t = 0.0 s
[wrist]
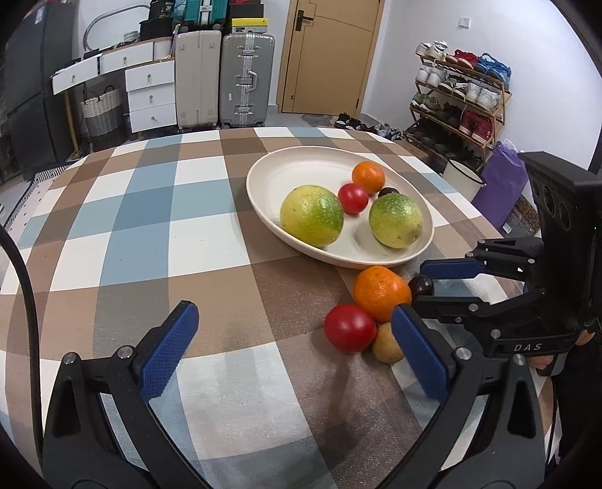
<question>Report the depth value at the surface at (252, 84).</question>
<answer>1662 mm</answer>
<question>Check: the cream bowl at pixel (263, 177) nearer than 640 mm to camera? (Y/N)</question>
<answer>Y</answer>
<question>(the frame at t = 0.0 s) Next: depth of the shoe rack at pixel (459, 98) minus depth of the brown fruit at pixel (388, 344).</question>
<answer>1118 mm</answer>
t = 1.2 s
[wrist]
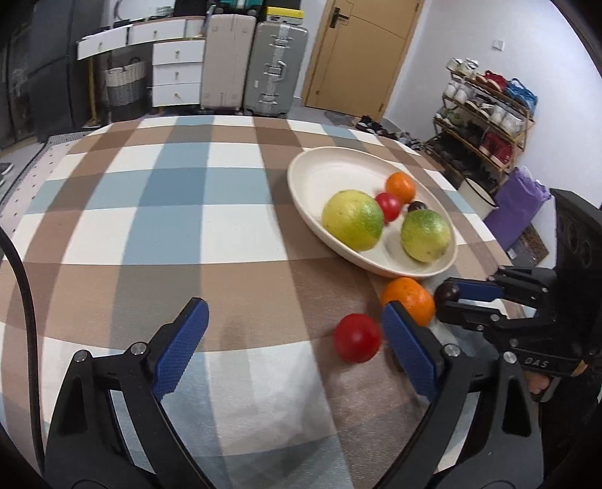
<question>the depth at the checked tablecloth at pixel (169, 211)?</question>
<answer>243 mm</answer>
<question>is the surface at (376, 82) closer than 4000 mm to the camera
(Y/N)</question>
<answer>Y</answer>
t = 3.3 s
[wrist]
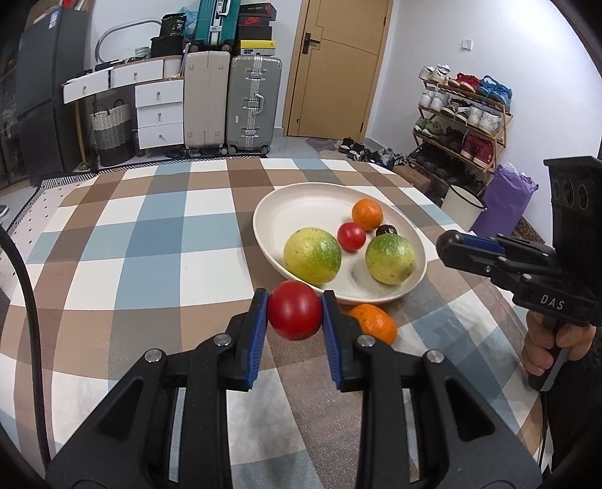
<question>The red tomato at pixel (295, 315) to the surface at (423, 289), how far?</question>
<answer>281 mm</answer>
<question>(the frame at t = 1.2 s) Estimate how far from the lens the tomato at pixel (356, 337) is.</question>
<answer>154 mm</answer>
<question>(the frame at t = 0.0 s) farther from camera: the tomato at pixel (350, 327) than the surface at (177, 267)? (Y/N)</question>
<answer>N</answer>
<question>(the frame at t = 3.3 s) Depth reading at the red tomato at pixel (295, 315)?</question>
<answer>104 mm</answer>
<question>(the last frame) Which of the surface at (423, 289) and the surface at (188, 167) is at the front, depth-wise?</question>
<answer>the surface at (423, 289)</answer>
